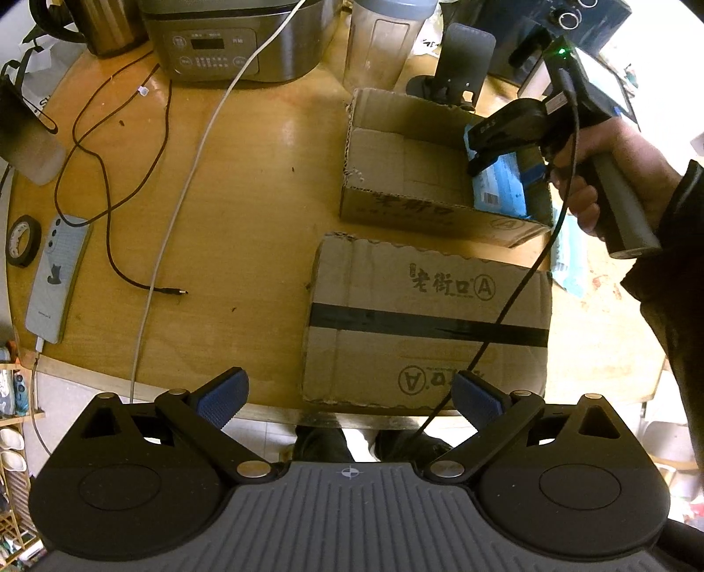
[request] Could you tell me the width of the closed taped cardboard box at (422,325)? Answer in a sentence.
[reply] It's about 0.124 m across.
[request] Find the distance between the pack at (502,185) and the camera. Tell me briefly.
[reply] Roughly 0.302 m from the viewpoint.
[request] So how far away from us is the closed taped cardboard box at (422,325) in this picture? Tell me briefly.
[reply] Maybe 0.243 m.
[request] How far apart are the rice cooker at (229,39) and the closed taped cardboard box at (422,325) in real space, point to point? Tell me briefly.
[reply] 0.328 m
